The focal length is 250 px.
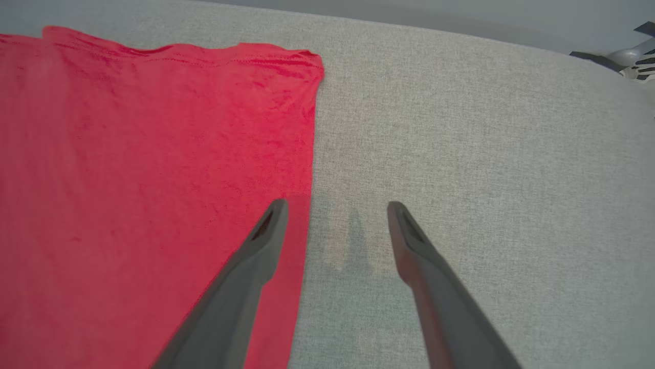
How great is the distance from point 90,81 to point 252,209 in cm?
18.1

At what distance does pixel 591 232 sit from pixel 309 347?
0.254 meters

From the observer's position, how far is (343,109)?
0.670 feet

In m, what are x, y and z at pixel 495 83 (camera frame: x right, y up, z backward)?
(0.146, 0.086, -0.213)

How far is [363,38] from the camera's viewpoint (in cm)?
22.0

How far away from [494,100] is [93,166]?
333 mm

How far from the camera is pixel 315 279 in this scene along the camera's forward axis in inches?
7.44

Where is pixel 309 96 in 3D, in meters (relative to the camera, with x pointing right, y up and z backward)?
(-0.014, 0.072, -0.208)

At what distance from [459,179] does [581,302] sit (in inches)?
5.90

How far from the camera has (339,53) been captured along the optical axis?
21.5cm

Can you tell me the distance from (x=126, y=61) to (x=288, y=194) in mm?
185

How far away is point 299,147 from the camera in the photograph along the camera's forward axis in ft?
0.663

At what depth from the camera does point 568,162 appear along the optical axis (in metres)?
0.209

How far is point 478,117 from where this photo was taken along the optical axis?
208 mm

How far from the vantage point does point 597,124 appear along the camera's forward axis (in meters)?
0.216

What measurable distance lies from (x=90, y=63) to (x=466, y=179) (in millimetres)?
334

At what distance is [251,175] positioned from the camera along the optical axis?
198mm

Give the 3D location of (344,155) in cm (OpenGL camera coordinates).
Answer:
(1.4, 2.2, -19.9)
